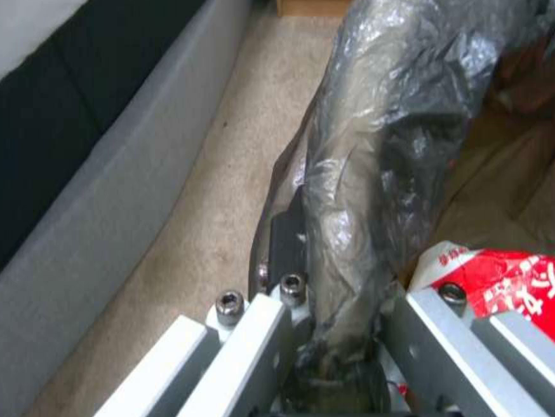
> For my depth test, please say which of point x=98, y=87 and point x=188, y=151 is the farther object. Tell me briefly.
Looks like point x=188, y=151.
> For my depth test, please say which of point x=274, y=71 and point x=553, y=273 is the farther object. Tell me briefly.
Looks like point x=274, y=71.
> Where along the depth axis is point x=117, y=231, counting from the camera, in millimetres? Answer in a sentence.
The depth is 506 millimeters.
> So how far away from us is point x=141, y=156 in this picture, in millimetres? Tell me briefly.
Approximately 514 millimeters.
> How far away from the viewer does point x=129, y=35 sit, in millimetres? Answer in a sentence.
That's 476 millimeters.
